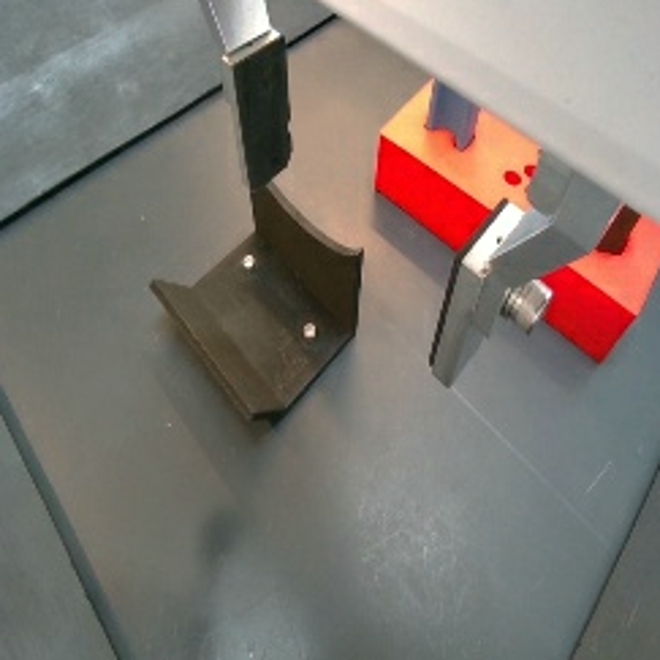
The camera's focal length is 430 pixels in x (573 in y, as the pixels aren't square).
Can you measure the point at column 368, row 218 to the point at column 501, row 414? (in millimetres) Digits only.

179

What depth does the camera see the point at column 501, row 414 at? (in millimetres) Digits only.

317

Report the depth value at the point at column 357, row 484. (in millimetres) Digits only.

293

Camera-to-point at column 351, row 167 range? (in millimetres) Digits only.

434

